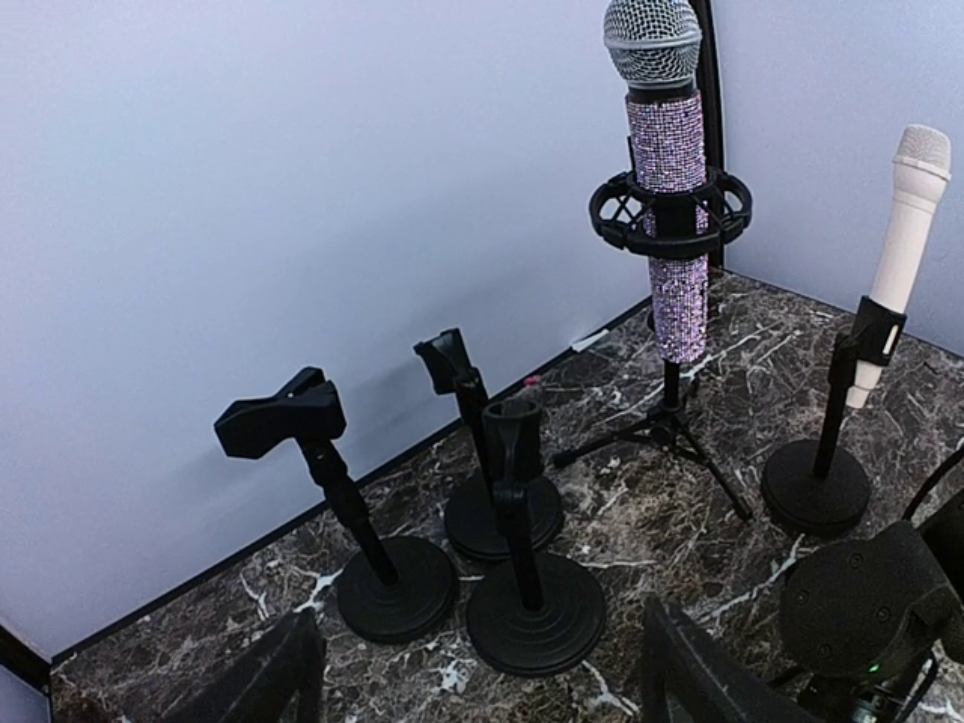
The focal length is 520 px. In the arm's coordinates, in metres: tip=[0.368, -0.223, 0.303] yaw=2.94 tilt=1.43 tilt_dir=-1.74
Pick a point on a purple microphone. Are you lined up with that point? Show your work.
Purple microphone: pixel (654, 36)
Going straight down, the gripper lands: below the picture
Gap right in the picture ≈ 0.106 m
Gap up in the picture ≈ 0.201 m
Picture right, in the arm's axes = (cos(yaw), sin(yaw)) = (cos(2.94), sin(2.94)) = (-0.980, 0.200)
Picture up, in the arm's axes = (-sin(yaw), cos(yaw)) = (-0.200, -0.980)
Move = gap right * picture right + gap up * picture up = 0.106 * (-0.980, 0.200) + 0.201 * (-0.200, -0.980) = (-0.144, -0.176) m
New position = tip + move = (0.368, -0.223) + (-0.144, -0.176) = (0.224, -0.399) m
Distance to move = sqrt((-0.144)^2 + (-0.176)^2) = 0.227 m
Lined up (within 0.02 m)? 0.227 >= 0.02, so no
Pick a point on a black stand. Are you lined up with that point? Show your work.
Black stand: pixel (399, 583)
Going straight down, the gripper lands: below the picture
Gap right in the picture ≈ -0.120 m
Gap up in the picture ≈ 0.200 m
Picture right, in the arm's axes = (cos(yaw), sin(yaw)) = (cos(2.94), sin(2.94)) = (-0.980, 0.200)
Picture up, in the arm's axes = (-sin(yaw), cos(yaw)) = (-0.200, -0.980)
Move = gap right * picture right + gap up * picture up = -0.120 * (-0.980, 0.200) + 0.200 * (-0.200, -0.980) = (0.078, -0.220) m
New position = tip + move = (0.368, -0.223) + (0.078, -0.220) = (0.446, -0.443) m
Distance to move = sqrt(0.078^2 + (-0.220)^2) = 0.233 m
Lined up (within 0.02 m)? 0.233 >= 0.02, so no
